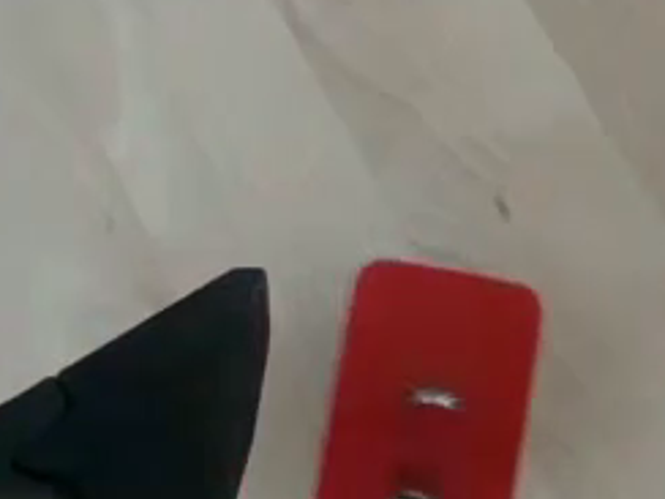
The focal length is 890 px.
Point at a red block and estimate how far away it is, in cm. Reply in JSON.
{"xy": [423, 434], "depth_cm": 12.1}
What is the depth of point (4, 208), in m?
0.183
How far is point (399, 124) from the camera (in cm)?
18.5
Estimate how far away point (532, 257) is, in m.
0.179
